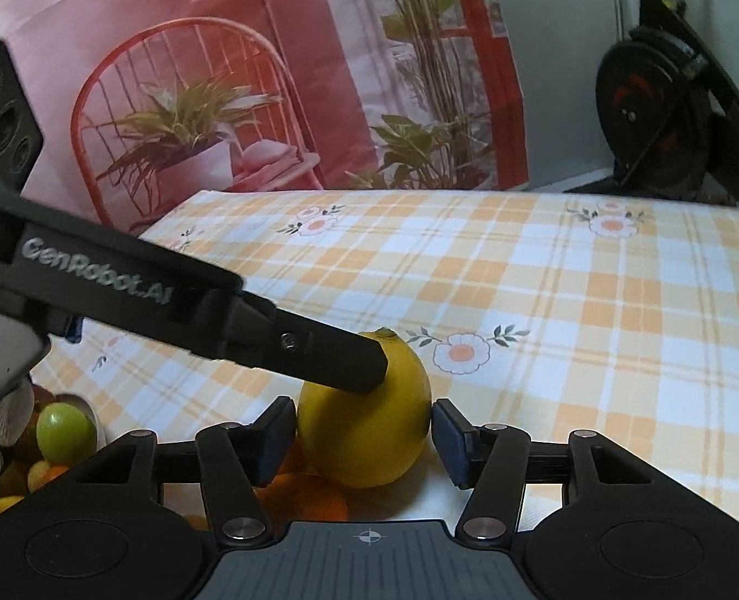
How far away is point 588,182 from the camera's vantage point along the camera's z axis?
123.4cm

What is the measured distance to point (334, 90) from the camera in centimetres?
68.5

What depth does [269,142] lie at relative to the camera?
688 millimetres

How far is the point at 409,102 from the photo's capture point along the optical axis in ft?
2.45

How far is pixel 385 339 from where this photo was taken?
137mm

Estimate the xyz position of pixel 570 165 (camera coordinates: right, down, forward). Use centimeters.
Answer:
(71.2, -47.9, 127.0)

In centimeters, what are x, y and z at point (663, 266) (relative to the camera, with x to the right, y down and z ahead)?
(19.1, -2.4, 21.6)

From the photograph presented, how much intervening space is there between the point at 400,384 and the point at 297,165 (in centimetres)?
68.1

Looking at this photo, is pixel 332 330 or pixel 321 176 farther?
pixel 321 176

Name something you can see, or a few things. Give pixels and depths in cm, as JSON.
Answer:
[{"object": "green fruit", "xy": [63, 431], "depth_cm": 19.1}]

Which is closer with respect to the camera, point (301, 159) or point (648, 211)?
point (648, 211)

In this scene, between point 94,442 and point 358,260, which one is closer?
point 94,442

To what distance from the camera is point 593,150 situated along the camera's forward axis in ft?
4.07

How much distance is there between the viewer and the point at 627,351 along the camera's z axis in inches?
7.05

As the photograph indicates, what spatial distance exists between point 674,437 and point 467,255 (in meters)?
0.19

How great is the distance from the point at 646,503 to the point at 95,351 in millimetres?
427

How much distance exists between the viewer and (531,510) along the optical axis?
0.447 feet
